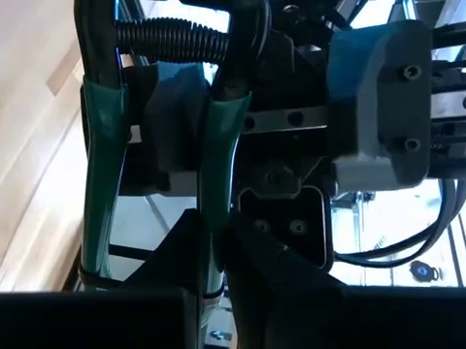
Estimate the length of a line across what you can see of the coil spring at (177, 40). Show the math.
Real size ≈ 2.8 cm
Edges: (117, 39), (227, 41)
Size in the image = √((227 - 117)² + (41 - 39)²) = 110 px
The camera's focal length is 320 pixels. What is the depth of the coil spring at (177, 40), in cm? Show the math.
Depth = focal length · real size / size in the image = 320 · 2.8 / 110 = 8.1 cm
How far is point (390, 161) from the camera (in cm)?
12.1
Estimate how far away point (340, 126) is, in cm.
12.6
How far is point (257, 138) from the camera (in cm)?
14.7
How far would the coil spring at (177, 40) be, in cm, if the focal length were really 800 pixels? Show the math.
Depth = focal length · real size / size in the image = 800 · 2.8 / 110 = 20.4 cm
